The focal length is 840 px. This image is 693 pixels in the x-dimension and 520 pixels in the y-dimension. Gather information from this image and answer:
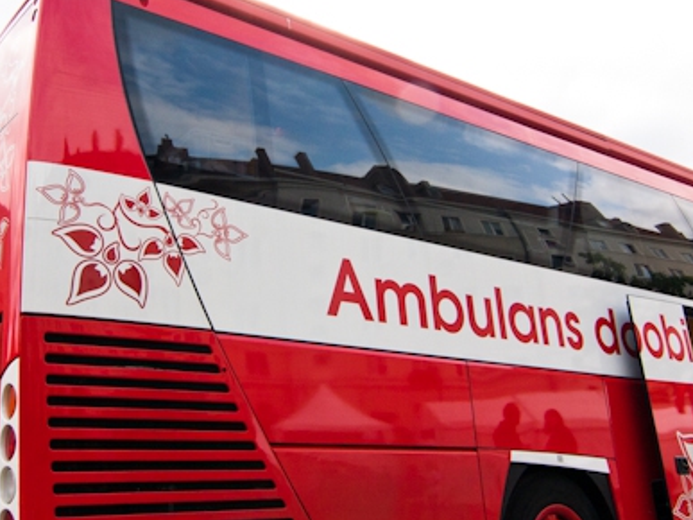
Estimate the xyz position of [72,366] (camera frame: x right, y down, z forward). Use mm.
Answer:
(-1122, 433, 3437)

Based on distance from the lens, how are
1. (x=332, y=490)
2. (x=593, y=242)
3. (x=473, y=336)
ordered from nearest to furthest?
(x=332, y=490)
(x=473, y=336)
(x=593, y=242)

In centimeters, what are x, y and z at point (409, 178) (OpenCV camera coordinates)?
(38, -50, 504)

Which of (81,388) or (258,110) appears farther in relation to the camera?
(258,110)

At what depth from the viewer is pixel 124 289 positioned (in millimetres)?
3639

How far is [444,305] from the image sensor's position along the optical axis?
4.94m

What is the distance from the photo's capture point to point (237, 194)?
4.13 metres

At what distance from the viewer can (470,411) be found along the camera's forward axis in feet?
15.9

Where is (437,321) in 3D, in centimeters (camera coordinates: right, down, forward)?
(53, 35, 485)

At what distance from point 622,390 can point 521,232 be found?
138cm

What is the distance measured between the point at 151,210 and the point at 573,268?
131 inches

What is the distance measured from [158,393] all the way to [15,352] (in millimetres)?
604

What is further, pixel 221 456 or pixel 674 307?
pixel 674 307

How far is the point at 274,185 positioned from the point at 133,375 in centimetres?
127

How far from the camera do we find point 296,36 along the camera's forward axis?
4.85 m

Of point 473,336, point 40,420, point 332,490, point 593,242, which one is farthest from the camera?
point 593,242

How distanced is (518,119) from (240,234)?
3.02 metres

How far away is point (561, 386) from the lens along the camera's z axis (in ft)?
18.0

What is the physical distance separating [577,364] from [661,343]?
3.44 feet

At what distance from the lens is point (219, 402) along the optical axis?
373 cm

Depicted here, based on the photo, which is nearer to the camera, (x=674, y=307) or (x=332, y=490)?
(x=332, y=490)

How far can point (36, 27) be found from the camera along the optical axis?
12.7 feet

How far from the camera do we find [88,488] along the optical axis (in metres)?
3.36
